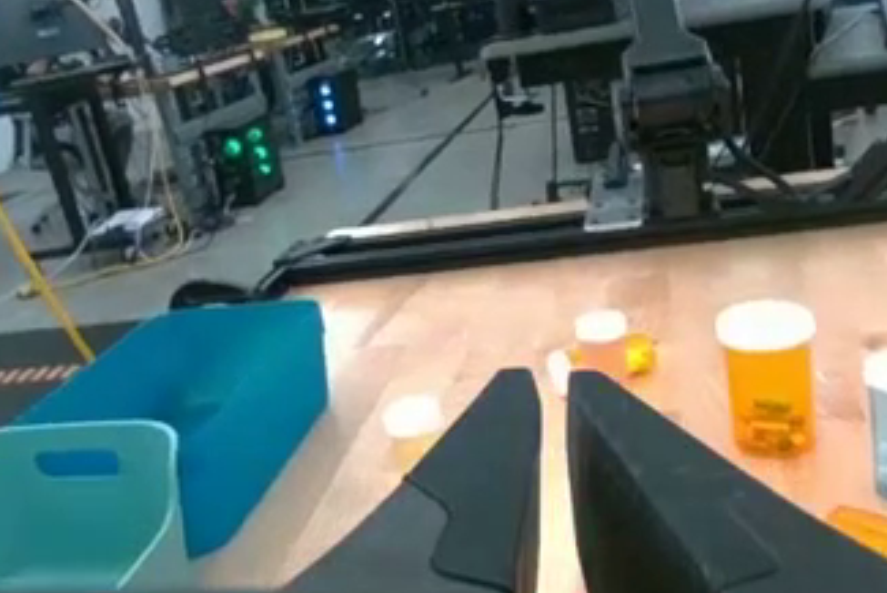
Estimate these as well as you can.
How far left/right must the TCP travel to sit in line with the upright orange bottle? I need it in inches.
5.0 inches right
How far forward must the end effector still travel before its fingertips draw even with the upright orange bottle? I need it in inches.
approx. 10.7 inches
